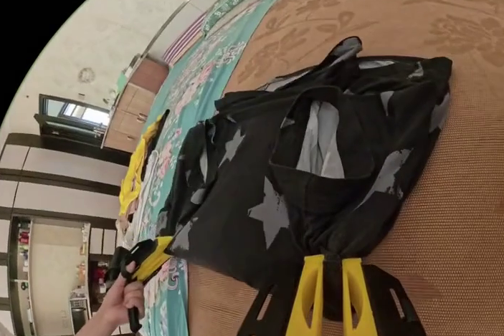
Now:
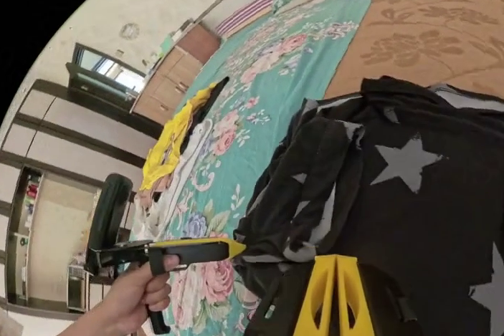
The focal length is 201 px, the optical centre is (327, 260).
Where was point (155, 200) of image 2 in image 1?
[130, 221]
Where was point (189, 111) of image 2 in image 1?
[144, 144]
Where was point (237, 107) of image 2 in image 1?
[171, 137]
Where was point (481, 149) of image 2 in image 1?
[271, 118]
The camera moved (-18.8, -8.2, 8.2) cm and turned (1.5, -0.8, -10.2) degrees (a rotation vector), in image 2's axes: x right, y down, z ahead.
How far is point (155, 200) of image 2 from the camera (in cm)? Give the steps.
Match in image 1: (130, 221)
Lens distortion: too large to triangulate
Depth by eye: about 54.3 cm
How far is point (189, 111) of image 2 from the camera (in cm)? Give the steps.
Match in image 1: (144, 144)
Lens distortion: too large to triangulate
Depth by eye: about 49.0 cm
